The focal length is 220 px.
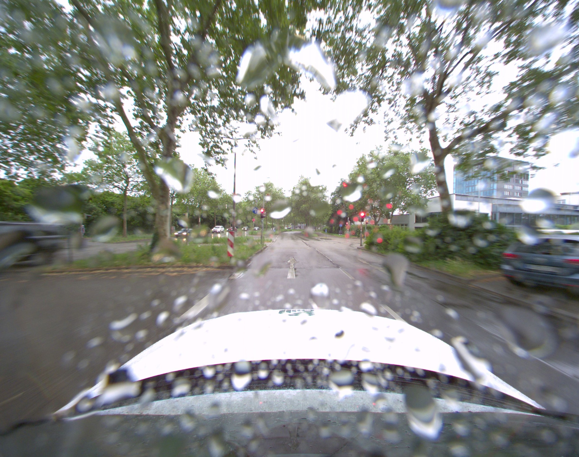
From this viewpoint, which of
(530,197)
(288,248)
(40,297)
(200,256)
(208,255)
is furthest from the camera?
(530,197)

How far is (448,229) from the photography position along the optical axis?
919cm

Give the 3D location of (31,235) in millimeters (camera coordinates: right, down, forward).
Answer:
(-11023, 361, 9120)

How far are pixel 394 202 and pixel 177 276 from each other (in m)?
47.4

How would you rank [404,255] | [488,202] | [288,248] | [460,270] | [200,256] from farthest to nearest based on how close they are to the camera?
[488,202] > [288,248] > [404,255] > [200,256] > [460,270]

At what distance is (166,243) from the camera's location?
10.0m

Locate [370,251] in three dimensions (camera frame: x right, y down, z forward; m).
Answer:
(5.30, 1.66, 15.02)

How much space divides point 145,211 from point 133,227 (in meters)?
4.25

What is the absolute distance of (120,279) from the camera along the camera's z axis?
21.5ft

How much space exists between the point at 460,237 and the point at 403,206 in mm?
38350

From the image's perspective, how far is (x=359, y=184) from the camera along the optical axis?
42.7 m

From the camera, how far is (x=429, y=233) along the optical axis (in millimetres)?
9900

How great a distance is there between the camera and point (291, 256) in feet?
37.0

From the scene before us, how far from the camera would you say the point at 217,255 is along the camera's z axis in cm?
964

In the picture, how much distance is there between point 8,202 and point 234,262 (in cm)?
2490

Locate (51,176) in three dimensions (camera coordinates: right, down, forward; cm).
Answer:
(-1999, -413, 1792)

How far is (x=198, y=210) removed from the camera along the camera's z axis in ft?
166

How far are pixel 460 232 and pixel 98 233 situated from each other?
124ft

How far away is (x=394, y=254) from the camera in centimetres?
1196

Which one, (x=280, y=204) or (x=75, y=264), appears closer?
(x=75, y=264)

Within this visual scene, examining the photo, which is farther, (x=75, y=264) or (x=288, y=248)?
(x=288, y=248)

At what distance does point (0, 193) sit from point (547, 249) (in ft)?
110

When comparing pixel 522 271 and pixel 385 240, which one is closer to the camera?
pixel 522 271
